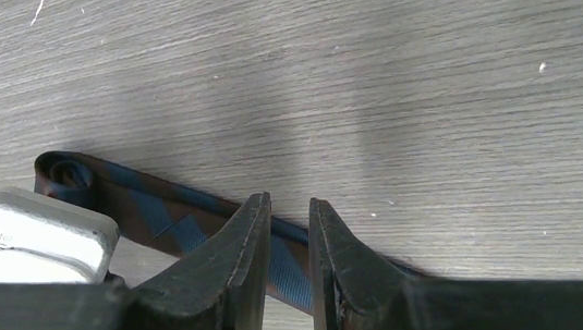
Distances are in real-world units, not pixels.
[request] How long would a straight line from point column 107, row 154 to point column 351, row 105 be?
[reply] about 17.4 centimeters
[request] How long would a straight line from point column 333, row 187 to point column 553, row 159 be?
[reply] about 10.4 centimeters
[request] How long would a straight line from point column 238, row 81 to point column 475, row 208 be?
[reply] about 14.1 centimeters
